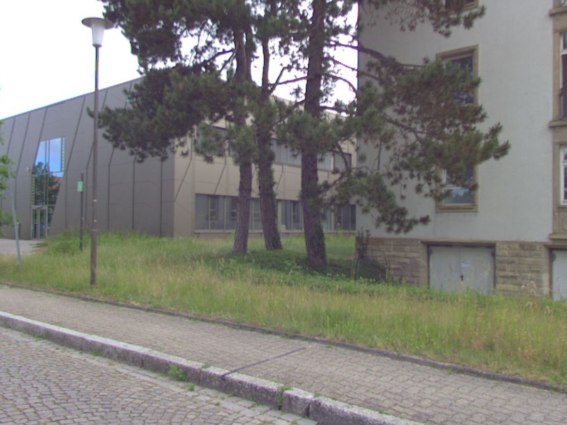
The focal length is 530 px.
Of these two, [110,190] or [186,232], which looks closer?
[186,232]

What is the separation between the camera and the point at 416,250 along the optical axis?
19984 millimetres

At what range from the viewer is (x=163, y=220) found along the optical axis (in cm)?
2983

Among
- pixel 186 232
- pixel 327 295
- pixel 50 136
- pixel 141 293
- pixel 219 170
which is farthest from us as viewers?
pixel 50 136

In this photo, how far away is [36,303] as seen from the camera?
31.7 feet

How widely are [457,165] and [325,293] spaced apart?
5.06 metres

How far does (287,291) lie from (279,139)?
4012 millimetres

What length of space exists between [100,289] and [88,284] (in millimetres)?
681

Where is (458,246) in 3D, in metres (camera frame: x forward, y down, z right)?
(19.34, 1.17, 6.30)

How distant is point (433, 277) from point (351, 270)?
10.1 feet

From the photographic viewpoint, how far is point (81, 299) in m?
9.93

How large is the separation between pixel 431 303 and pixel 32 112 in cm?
3915

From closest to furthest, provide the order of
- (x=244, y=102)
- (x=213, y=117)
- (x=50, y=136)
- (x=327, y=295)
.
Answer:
(x=327, y=295)
(x=244, y=102)
(x=213, y=117)
(x=50, y=136)

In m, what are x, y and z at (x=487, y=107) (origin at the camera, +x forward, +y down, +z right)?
(18.46, -3.49, 6.98)

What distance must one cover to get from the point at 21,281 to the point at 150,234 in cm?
1806

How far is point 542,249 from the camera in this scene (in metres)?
17.3

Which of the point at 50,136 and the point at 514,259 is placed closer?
the point at 514,259

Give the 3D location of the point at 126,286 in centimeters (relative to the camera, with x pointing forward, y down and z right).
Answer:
(1016, 139, -303)

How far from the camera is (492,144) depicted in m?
13.7

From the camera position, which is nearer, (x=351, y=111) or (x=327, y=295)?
(x=327, y=295)

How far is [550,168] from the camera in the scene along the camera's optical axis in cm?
1718

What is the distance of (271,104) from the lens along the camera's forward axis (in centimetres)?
1231

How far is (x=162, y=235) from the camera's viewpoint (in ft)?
97.2
